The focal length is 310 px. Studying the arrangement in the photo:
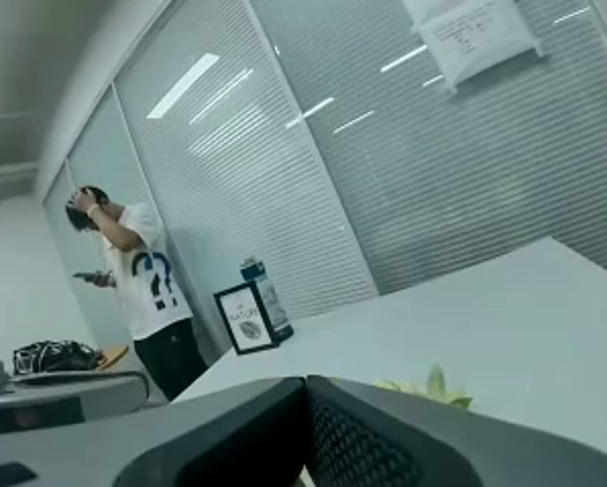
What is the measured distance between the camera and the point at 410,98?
94.5 centimetres

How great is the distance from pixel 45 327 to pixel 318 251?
3.299 m

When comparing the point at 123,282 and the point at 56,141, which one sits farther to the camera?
the point at 56,141

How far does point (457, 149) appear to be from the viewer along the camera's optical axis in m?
0.921

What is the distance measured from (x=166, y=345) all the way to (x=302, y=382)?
69.50 inches

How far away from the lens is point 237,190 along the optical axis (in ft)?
4.634

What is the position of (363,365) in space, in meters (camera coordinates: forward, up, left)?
(0.567, -0.236, -0.115)

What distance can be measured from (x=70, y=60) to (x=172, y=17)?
1.345 m

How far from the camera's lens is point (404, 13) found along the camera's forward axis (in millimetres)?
857

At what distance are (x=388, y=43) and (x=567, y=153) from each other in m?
0.691

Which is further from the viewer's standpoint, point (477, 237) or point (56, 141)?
point (56, 141)

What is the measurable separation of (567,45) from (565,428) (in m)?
1.037

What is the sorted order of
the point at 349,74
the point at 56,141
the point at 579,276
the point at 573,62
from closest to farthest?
1. the point at 579,276
2. the point at 573,62
3. the point at 349,74
4. the point at 56,141

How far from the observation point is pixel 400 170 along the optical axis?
1.035 m

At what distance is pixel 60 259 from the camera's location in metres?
3.001

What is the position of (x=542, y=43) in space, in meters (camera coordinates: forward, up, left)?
(0.688, 0.602, -0.734)

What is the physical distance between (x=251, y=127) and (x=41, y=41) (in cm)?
258.1

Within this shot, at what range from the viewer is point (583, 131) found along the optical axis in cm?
70.9

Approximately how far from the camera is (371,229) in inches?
45.35

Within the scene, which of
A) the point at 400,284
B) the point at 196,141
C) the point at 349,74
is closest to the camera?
the point at 349,74

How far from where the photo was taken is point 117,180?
1.935 metres

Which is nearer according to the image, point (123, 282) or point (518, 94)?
point (518, 94)

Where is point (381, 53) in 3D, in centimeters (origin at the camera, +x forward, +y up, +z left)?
(94.0, 65.6, -27.3)
